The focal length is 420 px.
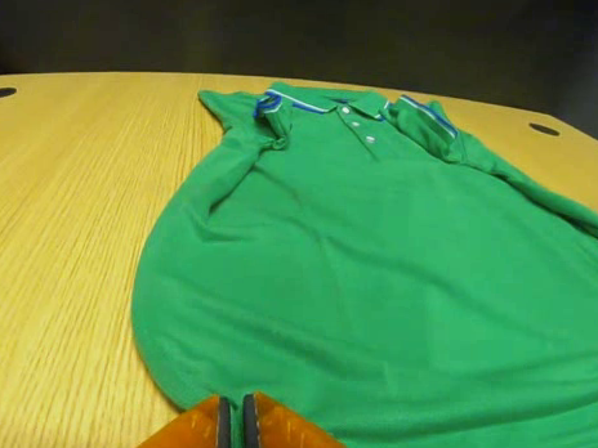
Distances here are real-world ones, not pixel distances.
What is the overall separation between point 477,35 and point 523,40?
0.364ft

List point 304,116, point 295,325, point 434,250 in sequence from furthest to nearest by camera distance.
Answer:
point 304,116 > point 434,250 > point 295,325

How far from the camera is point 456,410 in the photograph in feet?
0.47

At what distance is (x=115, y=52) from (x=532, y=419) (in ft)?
2.17

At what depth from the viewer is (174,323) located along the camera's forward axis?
6.72 inches

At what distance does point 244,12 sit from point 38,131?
1.230 feet

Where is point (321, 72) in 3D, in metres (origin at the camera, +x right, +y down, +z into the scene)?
(0.044, -0.271, 0.618)

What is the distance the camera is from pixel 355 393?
152mm

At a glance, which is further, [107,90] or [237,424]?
[107,90]

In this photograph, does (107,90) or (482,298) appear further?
(107,90)

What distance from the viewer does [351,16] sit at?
572 mm

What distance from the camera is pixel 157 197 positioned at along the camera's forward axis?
0.863 ft

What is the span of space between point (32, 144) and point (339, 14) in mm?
495

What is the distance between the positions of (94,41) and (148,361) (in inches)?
22.43

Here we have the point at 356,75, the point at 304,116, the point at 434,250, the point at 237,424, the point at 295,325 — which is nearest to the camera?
the point at 237,424

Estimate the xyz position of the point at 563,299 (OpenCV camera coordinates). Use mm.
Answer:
(169, 51, 218)

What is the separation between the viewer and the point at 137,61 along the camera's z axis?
543 millimetres

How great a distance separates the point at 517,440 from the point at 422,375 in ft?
0.19

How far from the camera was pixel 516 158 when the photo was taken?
0.43 meters

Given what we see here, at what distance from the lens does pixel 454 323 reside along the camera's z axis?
193mm

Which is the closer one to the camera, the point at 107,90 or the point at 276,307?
the point at 276,307

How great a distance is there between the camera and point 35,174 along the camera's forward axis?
0.857 feet

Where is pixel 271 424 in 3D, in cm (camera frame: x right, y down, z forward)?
(-0.6, 7.4, 12.0)
